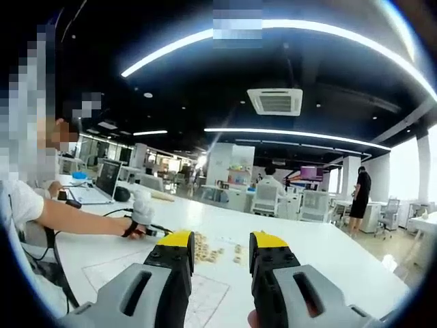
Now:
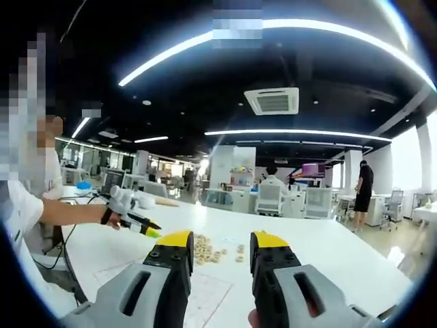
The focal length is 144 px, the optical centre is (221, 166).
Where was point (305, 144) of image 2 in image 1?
[304, 147]
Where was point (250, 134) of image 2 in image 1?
[250, 134]
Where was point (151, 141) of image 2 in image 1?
[150, 134]
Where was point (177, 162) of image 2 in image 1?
[175, 157]
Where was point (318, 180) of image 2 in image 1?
[315, 184]
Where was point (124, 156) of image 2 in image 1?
[122, 148]
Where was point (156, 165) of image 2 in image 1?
[154, 159]
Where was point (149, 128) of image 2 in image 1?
[149, 121]
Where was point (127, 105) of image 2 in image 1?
[128, 97]
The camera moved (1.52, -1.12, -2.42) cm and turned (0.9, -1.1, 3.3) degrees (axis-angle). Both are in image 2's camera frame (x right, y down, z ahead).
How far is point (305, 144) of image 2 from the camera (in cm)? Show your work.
Same point in image 1: (304, 147)
Lens distortion: too large to triangulate
Depth by eye ≈ 504.8 cm
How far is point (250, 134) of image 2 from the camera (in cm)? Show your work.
Same point in image 1: (250, 134)
Lens distortion: small
With the camera's turn undone = (250, 134) rotated by (-0.9, 1.1, -3.3) degrees = (251, 135)
Shift in x = 251 − 250 = 1 px, too small to triangulate
Depth by eye ≈ 475.2 cm
